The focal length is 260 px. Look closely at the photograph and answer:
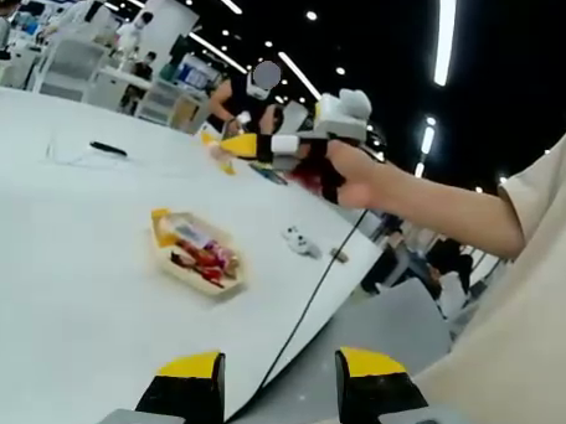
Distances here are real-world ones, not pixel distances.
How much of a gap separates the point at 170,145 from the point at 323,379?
99.5 centimetres

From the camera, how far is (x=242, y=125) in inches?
65.77

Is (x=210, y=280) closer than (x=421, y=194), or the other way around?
(x=421, y=194)

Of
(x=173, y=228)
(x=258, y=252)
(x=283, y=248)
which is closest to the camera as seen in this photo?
(x=173, y=228)

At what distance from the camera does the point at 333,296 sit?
0.68m

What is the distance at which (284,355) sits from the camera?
0.38 meters

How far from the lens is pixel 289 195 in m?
1.52

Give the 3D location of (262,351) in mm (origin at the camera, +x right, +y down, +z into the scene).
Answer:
(-30, 211, 360)

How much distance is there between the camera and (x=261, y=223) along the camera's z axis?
83.6 cm

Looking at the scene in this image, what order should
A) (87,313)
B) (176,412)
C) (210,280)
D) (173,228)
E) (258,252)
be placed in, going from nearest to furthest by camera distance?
1. (176,412)
2. (87,313)
3. (210,280)
4. (173,228)
5. (258,252)

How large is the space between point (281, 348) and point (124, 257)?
0.951 ft

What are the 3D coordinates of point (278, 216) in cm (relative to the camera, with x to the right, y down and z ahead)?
(-1.7, 1.7, 102.2)

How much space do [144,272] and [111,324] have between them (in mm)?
120

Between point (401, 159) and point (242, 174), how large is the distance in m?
4.82

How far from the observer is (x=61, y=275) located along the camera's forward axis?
0.778 feet

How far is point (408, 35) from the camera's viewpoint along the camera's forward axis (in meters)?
2.35

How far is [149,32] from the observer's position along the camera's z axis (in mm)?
3757

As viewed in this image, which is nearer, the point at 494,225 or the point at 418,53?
the point at 494,225

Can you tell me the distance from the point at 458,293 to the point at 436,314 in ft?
8.41

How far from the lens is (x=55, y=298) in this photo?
20.7cm

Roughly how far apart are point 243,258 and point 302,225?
0.60m

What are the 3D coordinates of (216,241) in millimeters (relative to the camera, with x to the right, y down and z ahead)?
(-135, 59, 522)

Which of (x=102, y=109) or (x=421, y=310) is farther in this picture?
(x=102, y=109)
